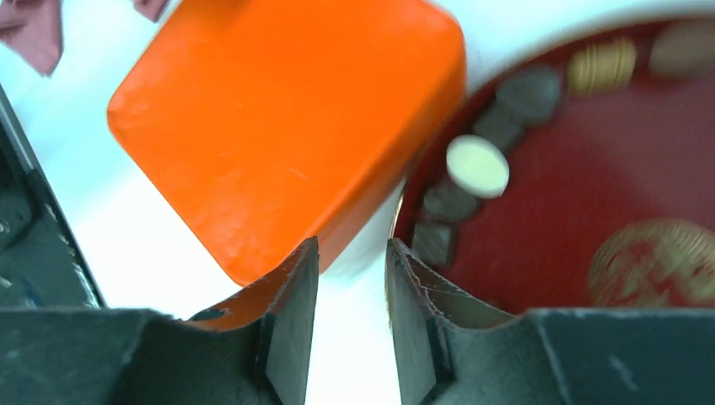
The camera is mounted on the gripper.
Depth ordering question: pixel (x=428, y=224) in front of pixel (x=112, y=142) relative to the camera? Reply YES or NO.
YES.
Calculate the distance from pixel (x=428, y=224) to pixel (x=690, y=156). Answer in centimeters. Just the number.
14.7
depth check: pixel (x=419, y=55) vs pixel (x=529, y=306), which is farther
pixel (x=529, y=306)
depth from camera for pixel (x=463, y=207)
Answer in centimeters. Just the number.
22.1
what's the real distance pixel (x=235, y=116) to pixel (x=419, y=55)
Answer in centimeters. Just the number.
11.1
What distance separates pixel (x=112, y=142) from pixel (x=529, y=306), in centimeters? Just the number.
36.5
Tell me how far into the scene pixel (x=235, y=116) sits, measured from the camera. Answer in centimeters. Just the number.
21.5
